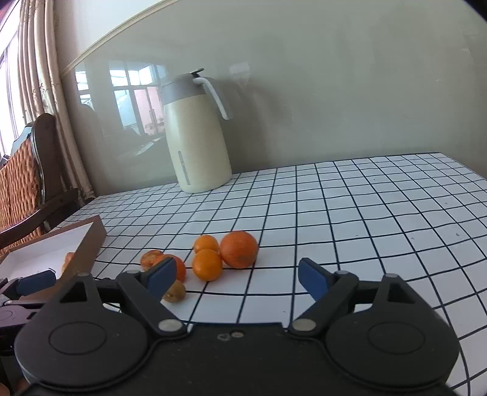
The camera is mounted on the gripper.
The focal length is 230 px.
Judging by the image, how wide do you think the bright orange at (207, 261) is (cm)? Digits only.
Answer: 3.3
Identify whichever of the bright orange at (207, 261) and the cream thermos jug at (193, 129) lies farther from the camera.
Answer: cream thermos jug
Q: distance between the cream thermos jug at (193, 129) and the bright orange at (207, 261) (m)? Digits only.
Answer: 0.323
